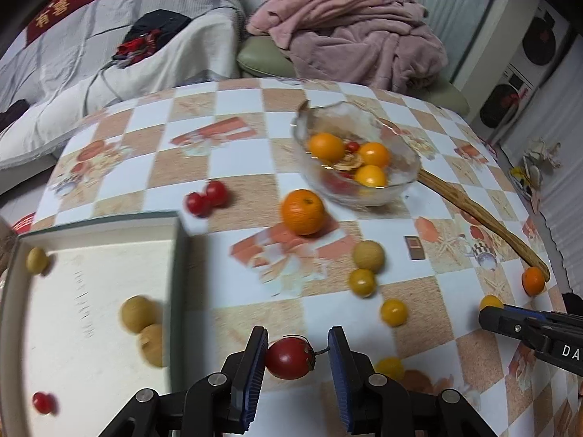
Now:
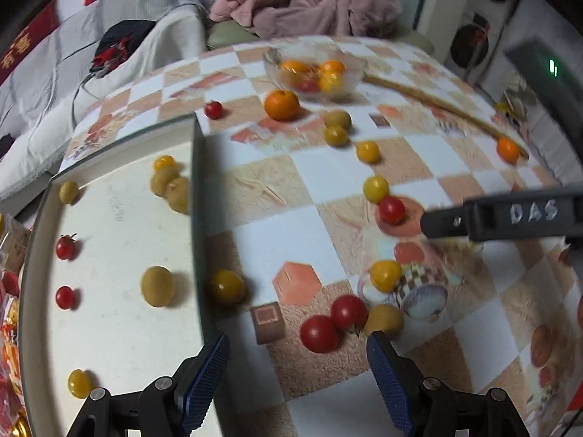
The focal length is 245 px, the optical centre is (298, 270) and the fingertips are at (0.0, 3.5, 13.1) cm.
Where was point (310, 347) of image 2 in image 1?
out of view
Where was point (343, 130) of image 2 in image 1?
[372, 280]
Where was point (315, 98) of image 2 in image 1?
[346, 202]
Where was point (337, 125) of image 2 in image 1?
[367, 271]
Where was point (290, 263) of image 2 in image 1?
out of view
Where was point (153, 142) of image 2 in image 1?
[129, 230]
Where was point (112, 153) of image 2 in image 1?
[84, 230]
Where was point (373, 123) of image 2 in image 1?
[408, 252]
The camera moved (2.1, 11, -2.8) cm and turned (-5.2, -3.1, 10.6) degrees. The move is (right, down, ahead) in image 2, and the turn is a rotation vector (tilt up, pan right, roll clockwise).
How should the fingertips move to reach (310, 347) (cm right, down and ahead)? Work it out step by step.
In image 1: out of view, so can't triangulate
Depth ≈ 13.8 cm
Right of the camera ≈ 0.7 cm
Down from the camera ≈ 4.5 cm
Offset = (right, down, depth) − fingertips = (0.7, 4.5, 13.8) − (0.0, 3.5, 13.1) = (0.7, 1.0, 0.7) cm
Between the fingers? maybe
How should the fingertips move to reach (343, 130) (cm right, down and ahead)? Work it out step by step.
In image 1: (372, 280)
Lens distortion: too large to triangulate
Depth ≈ 19.8 cm
Right of the camera ≈ 4.2 cm
Down from the camera ≈ -13.0 cm
Offset = (right, down, depth) − fingertips = (4.2, -13.0, 19.8) − (0.0, 3.5, 13.1) = (4.2, -16.5, 6.7) cm
Between the fingers? no
